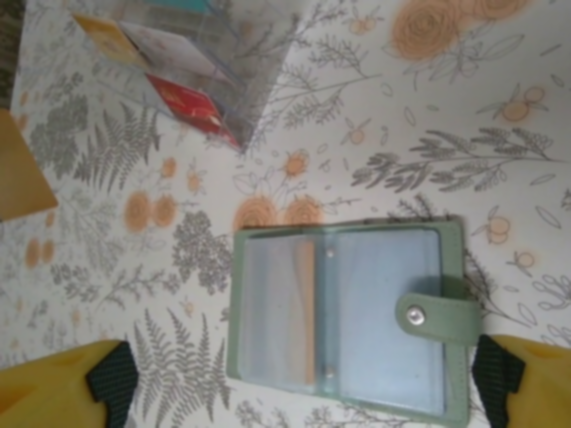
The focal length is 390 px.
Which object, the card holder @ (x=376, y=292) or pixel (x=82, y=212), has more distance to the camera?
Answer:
pixel (x=82, y=212)
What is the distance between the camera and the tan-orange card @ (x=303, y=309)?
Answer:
23.5 cm
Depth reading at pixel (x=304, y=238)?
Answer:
24.3 cm
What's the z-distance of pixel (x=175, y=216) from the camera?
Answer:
33.8 cm
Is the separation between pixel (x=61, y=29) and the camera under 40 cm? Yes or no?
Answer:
no
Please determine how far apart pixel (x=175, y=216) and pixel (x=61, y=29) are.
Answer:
37.8 cm
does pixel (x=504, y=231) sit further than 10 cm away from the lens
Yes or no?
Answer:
yes
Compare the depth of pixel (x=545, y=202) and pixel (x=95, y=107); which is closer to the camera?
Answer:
pixel (x=545, y=202)
